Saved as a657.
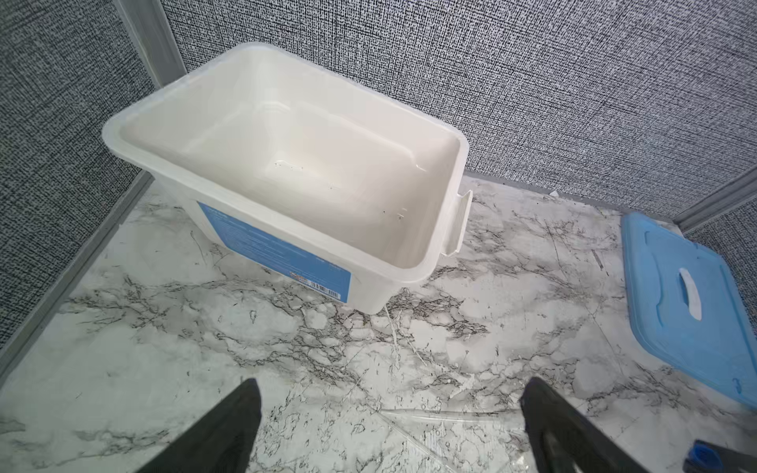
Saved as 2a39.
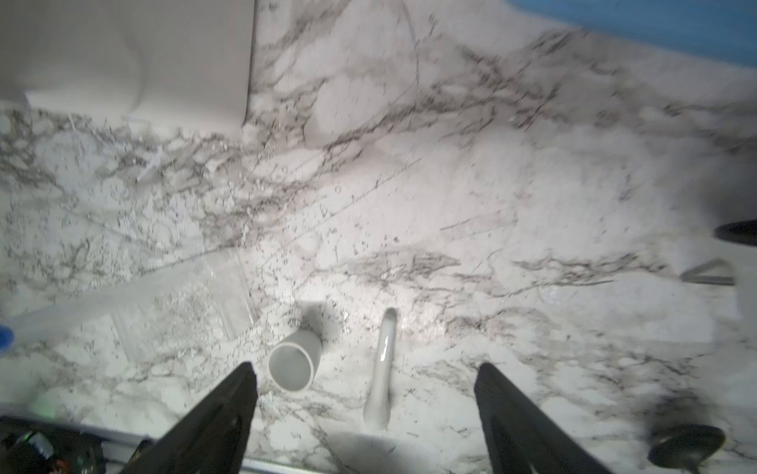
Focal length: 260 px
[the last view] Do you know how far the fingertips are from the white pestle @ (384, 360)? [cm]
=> 15.4
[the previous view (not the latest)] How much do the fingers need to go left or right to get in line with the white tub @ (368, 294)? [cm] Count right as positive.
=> -2.1
